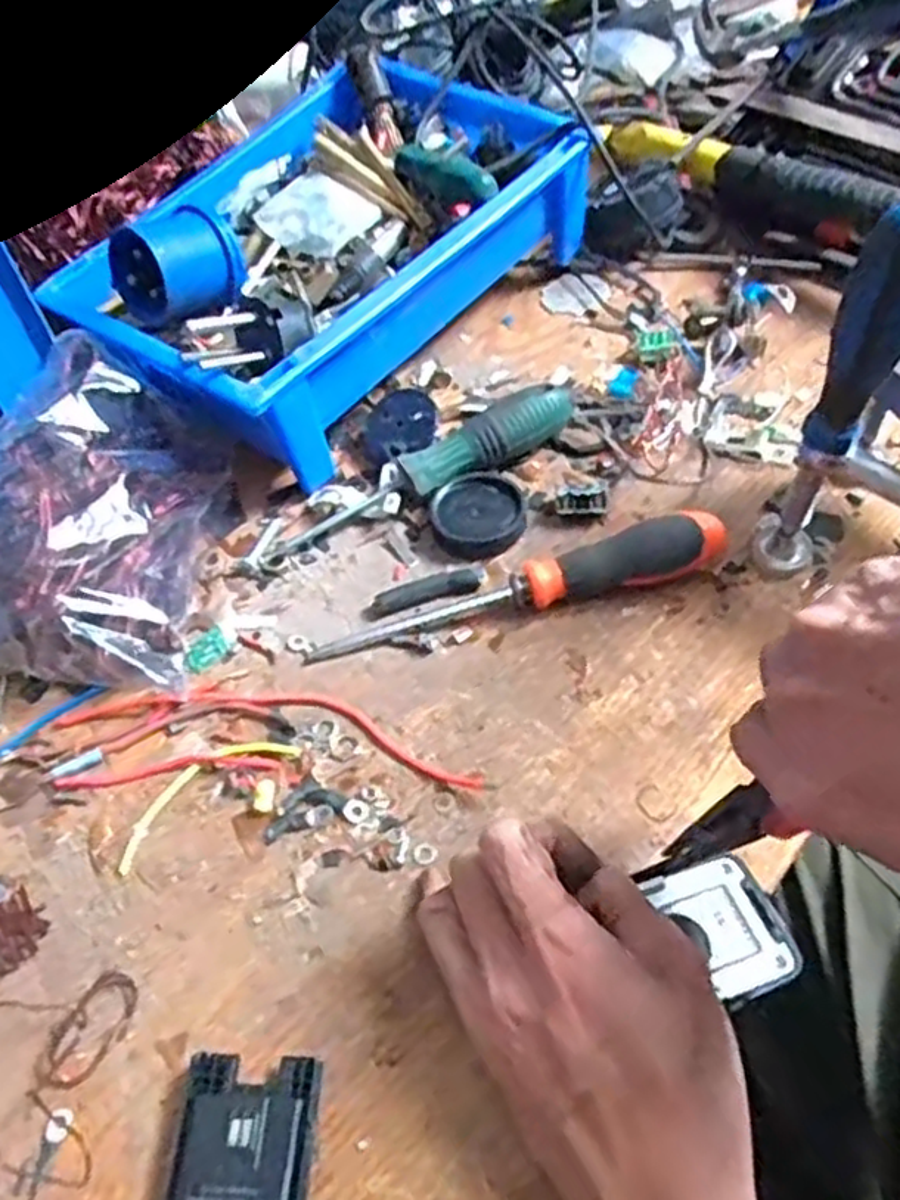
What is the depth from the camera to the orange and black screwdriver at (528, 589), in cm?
45.3
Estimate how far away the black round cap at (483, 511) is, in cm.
49.7
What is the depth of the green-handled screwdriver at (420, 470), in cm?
50.4
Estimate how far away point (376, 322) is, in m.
0.529
